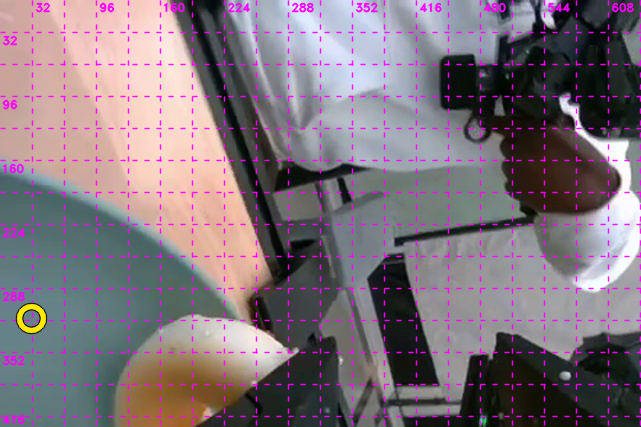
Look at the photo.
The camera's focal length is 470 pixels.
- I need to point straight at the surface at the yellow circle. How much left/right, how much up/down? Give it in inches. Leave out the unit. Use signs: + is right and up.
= (-3.0, 0.6)
